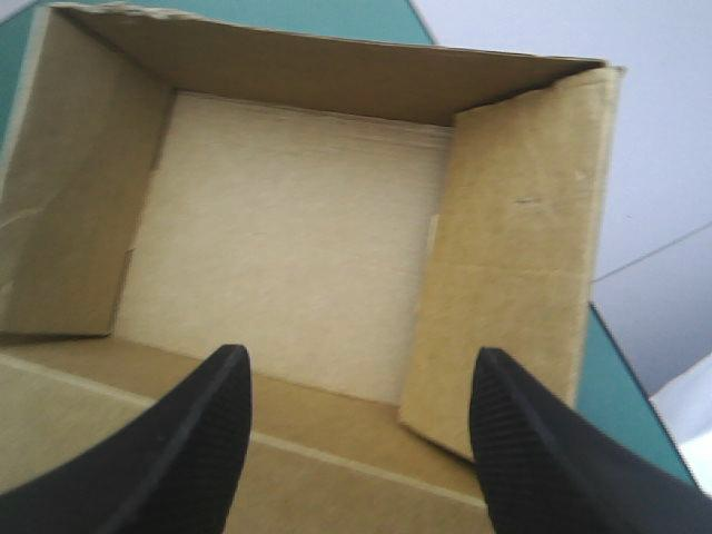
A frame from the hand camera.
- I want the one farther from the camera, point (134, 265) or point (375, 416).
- The farther one is point (134, 265).
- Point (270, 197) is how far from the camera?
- Close to 37.4 centimeters.
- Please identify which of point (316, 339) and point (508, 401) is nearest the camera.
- It's point (508, 401).
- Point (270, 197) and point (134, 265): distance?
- Roughly 10.9 centimeters in a straight line.
